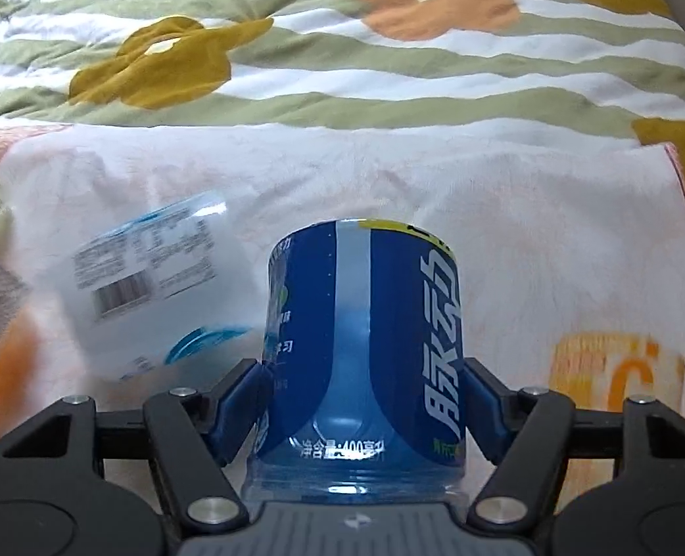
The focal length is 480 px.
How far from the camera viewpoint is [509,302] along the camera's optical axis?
0.718ft

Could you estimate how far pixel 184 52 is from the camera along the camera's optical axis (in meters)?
0.581

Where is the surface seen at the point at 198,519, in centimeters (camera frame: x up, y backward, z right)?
(-3.2, -5.7, -1.9)

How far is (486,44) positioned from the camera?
1.914 ft

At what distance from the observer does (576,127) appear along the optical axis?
0.407m

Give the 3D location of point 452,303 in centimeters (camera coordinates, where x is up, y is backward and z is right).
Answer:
(-0.7, -12.9, 2.9)

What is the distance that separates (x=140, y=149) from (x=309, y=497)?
247 mm

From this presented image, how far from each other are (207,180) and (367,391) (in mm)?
188

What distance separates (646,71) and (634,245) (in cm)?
43.0

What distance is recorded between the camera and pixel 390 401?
0.351ft

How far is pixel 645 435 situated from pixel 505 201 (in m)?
0.189

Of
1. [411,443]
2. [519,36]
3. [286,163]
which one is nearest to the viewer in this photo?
[411,443]

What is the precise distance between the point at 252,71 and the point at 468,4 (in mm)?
343

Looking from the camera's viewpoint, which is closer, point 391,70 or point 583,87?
point 583,87

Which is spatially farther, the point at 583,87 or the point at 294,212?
the point at 583,87

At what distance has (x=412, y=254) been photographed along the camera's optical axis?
4.94 inches

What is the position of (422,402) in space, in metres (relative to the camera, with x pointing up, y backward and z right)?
(-0.029, -0.109, 0.018)

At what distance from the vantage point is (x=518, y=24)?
61.4 cm

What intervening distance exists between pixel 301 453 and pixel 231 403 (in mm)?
19

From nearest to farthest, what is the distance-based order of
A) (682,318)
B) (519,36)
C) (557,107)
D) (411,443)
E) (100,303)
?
(411,443), (100,303), (682,318), (557,107), (519,36)

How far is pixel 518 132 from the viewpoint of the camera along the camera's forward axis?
400mm

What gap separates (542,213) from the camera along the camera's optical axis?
0.240 m
